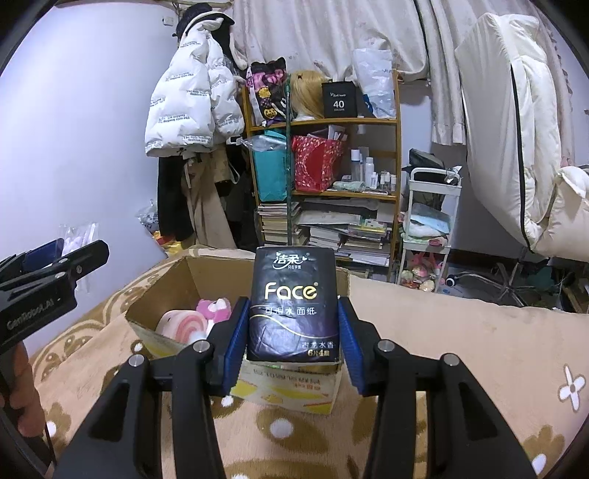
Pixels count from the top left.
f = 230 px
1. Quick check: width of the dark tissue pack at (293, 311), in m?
0.043 m
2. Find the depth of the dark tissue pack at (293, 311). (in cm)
10.7 cm
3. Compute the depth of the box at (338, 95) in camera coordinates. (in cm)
78.2 cm
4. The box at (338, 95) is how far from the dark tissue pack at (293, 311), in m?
0.953 m
